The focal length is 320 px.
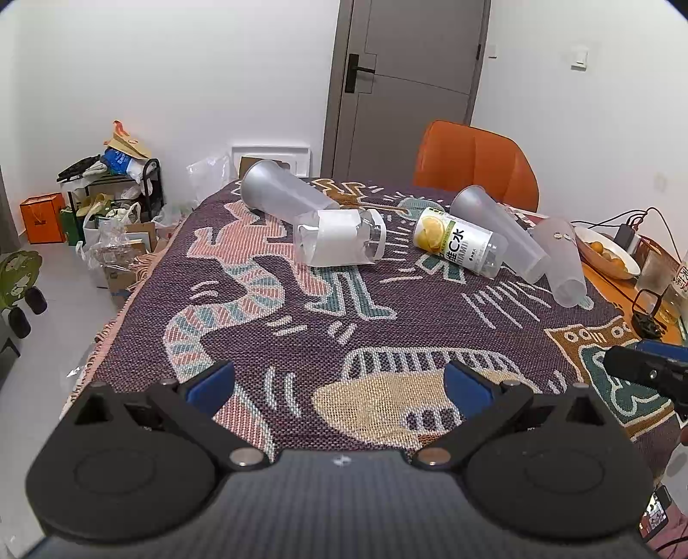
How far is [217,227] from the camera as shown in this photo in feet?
1.46

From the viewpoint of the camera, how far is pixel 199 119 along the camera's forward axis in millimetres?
1504

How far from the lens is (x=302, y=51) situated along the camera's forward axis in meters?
1.37

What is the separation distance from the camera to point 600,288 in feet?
1.54

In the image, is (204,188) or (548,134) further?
(204,188)

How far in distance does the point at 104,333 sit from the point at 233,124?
1.66 meters

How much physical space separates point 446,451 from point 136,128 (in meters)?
2.09

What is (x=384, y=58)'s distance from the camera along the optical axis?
4.660ft

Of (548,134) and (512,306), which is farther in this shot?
(548,134)

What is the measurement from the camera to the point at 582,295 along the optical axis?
1.205 ft

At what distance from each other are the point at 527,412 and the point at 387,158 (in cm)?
188.5

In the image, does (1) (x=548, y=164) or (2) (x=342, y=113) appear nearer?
(1) (x=548, y=164)

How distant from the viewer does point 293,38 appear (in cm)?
131.1

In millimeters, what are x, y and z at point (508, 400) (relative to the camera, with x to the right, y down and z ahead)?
(49, 33, 81)

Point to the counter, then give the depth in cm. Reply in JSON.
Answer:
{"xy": [142, 301], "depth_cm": 30.6}

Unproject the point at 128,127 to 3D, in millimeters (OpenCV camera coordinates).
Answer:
(-1265, -952, 1421)

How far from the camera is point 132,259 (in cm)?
105.4

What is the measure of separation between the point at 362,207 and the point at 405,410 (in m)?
0.40
